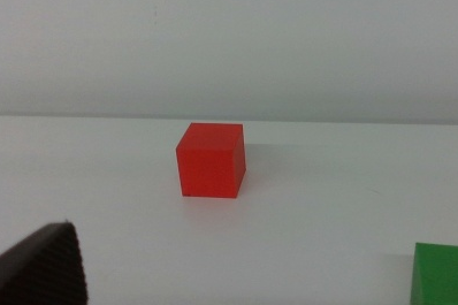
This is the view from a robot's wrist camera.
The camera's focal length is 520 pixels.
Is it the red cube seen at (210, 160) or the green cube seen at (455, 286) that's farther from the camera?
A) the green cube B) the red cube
B
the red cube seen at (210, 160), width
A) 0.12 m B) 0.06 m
B
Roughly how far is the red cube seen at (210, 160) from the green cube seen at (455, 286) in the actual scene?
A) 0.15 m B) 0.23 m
B
